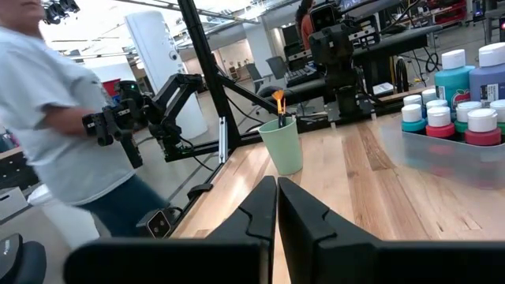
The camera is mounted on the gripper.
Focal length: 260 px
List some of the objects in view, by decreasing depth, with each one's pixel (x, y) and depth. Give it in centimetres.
orange paintbrush: [278, 95], 54.6 cm
light green cup: [282, 144], 51.6 cm
teal paint bottle: [413, 121], 40.2 cm
teal paint bottle: [452, 83], 37.2 cm
red paint bottle: [440, 125], 35.7 cm
purple paint bottle: [488, 80], 33.2 cm
clear plastic bin: [477, 166], 32.1 cm
red paint bottle: [483, 130], 31.2 cm

